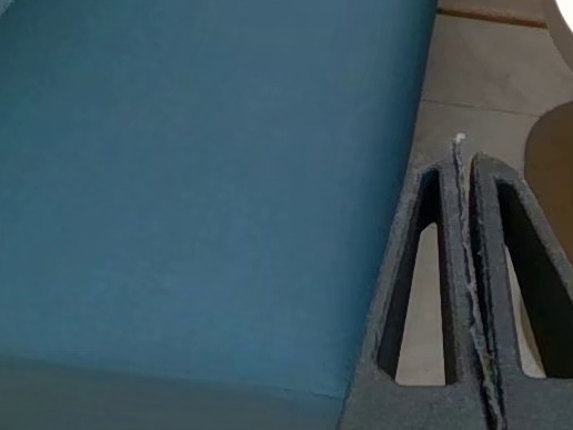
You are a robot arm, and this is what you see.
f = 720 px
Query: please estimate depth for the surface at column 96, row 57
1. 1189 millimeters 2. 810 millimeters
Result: 2
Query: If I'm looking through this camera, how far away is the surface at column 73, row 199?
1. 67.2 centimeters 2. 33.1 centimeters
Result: 1
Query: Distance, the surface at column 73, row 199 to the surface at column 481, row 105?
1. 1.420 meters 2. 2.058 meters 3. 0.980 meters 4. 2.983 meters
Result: 3
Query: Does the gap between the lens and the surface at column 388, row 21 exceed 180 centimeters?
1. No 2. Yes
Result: 1
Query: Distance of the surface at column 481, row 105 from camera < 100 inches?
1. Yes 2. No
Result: 1
